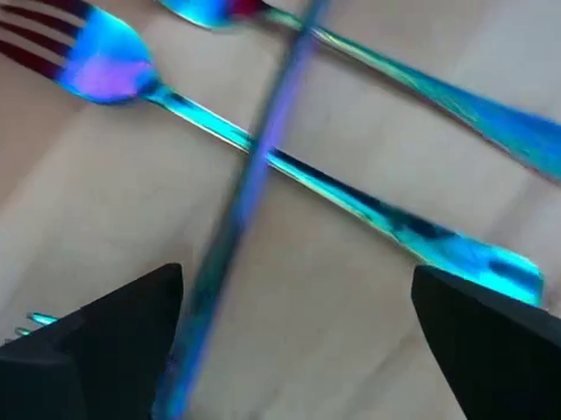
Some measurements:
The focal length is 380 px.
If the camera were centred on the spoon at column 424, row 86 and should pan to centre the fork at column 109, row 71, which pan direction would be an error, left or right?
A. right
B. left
A
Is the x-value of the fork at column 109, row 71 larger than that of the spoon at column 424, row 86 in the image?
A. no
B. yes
A
